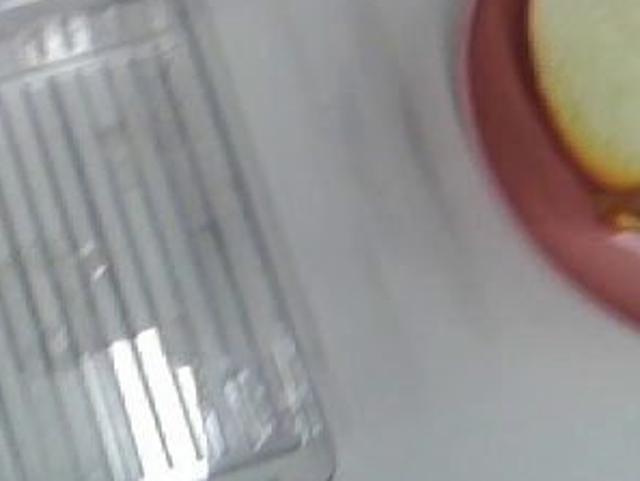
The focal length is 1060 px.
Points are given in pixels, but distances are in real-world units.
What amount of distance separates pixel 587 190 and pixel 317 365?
0.12 meters

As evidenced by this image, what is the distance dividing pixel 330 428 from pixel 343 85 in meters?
0.13

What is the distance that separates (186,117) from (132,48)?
0.04 metres

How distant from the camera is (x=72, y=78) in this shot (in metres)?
0.42

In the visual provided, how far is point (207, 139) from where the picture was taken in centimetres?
42.1

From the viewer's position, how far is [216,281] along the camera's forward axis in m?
0.42

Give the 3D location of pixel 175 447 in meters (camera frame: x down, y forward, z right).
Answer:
(0.078, 0.416, -0.055)

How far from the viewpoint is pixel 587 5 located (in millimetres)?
402

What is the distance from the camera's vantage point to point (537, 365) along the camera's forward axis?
423mm

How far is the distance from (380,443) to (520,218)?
10.1 cm

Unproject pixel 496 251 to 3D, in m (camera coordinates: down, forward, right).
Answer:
(0.004, 0.425, 0.069)

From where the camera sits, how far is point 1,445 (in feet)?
1.35

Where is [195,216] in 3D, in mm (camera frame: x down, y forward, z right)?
(-9, 418, -49)

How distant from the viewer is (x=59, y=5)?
1.375ft

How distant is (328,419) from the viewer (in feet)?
1.38

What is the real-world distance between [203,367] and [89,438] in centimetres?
5.1

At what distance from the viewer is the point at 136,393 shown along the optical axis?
415 millimetres

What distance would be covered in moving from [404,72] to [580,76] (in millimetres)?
69
